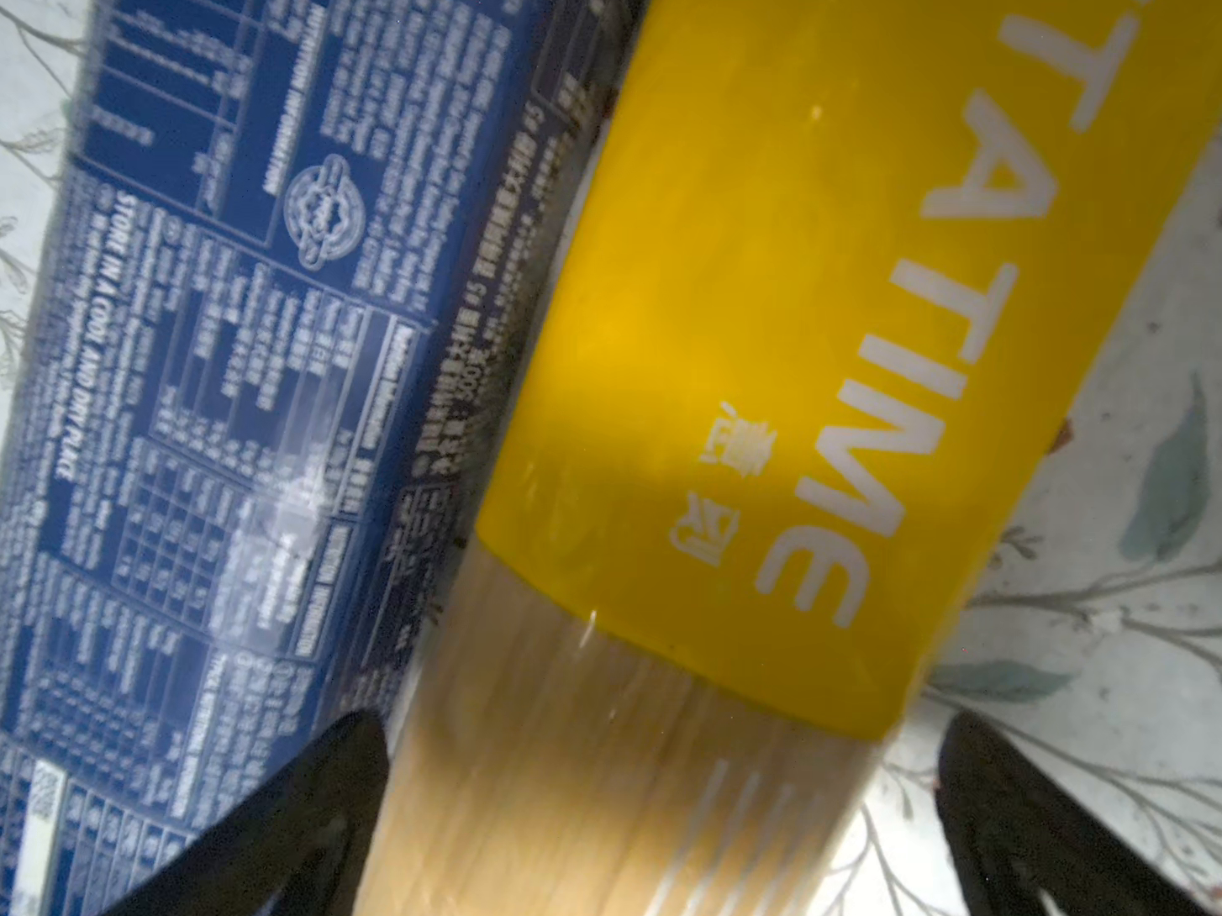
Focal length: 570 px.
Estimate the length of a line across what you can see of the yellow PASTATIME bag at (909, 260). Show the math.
Physical size ≈ 7.8 cm
Endpoints: (617, 115), (1094, 352)
Apparent size = sqrt((1094 - 617)^2 + (352 - 115)^2) = 533 px
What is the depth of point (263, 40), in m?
0.078
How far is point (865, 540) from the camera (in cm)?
8.2
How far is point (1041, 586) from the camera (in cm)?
10.6
